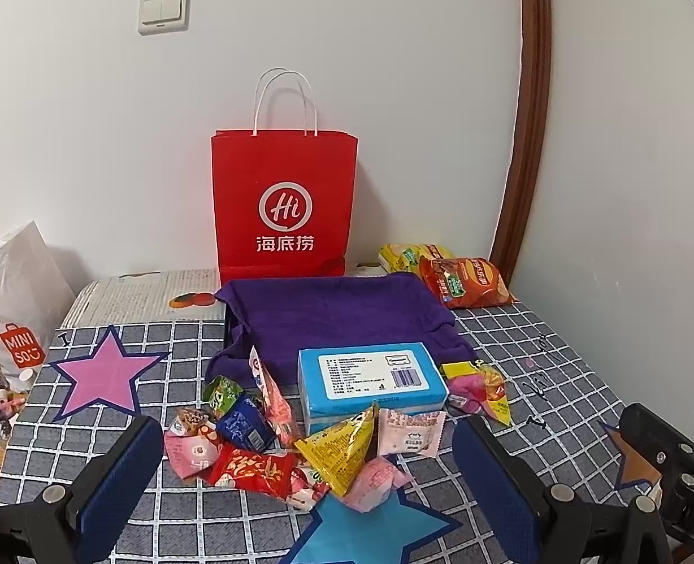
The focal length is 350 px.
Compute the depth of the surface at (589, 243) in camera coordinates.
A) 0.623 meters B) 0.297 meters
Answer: A
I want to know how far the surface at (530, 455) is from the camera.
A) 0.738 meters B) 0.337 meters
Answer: B
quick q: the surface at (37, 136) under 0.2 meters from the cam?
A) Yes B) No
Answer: B
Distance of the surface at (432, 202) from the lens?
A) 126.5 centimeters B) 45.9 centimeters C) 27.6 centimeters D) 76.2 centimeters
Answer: D
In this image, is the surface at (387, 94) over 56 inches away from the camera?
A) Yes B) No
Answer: B
